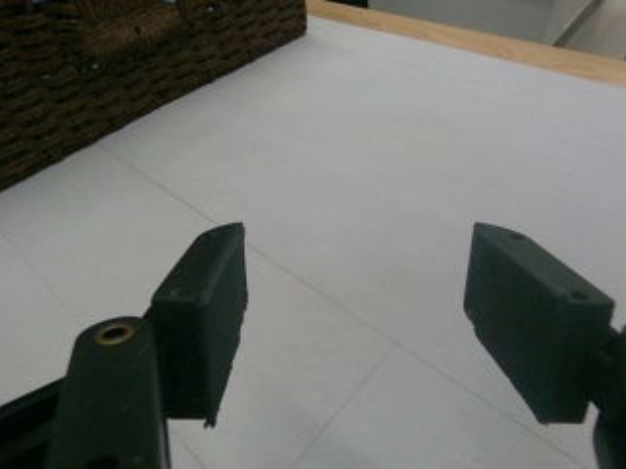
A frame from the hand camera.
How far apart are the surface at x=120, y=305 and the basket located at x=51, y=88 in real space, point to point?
18.4cm

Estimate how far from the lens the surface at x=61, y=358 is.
20.8cm

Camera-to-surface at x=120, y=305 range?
22.7cm

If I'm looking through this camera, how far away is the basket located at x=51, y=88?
30.6cm

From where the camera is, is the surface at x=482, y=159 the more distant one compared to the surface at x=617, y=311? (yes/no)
yes

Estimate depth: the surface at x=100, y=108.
33.5cm

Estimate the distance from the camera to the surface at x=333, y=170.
29.1cm

